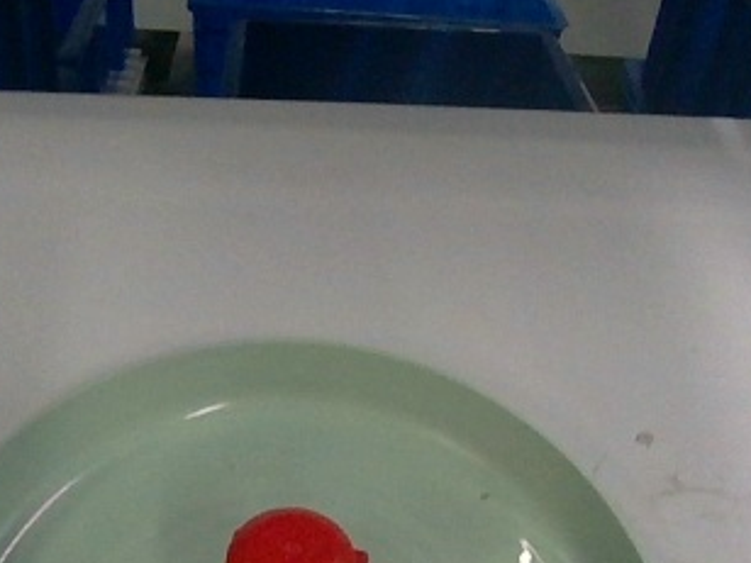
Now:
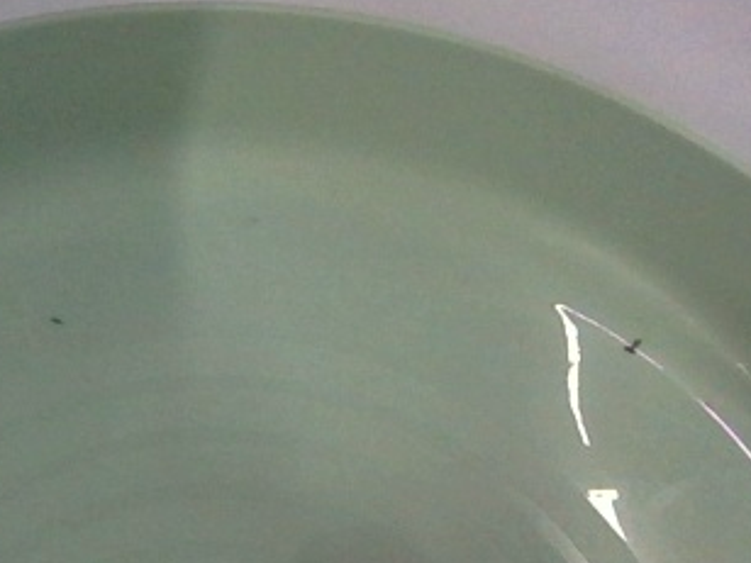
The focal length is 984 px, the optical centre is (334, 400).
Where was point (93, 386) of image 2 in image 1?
[243, 501]
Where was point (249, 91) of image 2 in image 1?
[317, 382]
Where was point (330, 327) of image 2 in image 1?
[347, 484]
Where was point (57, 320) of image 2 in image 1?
[228, 473]
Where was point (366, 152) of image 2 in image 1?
[367, 411]
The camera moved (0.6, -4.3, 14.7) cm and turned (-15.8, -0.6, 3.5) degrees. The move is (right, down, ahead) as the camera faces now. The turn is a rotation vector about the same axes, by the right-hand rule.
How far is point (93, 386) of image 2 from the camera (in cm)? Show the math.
In image 1: (243, 501)
Lens distortion: small
Without the rotation = (243, 501) rotated by (15.8, 0.6, -3.5) degrees = (251, 233)
Parallax in x = 251 - 93 = 158 px
Pixels from centre = 251 - 334 = -83 px
Depth = (focal length × move right - pixels from centre × move ahead) / parallax = (984 × 0.6 - (-83) × 14.7) / 158 = (590.4 - (-1220.1)) / 158 = 1810.5 / 158 = 11.5 cm
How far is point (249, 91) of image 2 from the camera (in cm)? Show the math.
In image 1: (317, 382)
Lens distortion: small
Without the rotation = (317, 382) rotated by (15.8, 0.6, -3.5) degrees = (317, 103)
Parallax in x = 317 - 249 = 68 px
Pixels from centre = 317 - 334 = -17 px
Depth = (focal length × move right - pixels from centre × move ahead) / parallax = (984 × 0.6 - (-17) × 14.7) / 68 = (590.4 - (-249.9)) / 68 = 840.3 / 68 = 12.4 cm
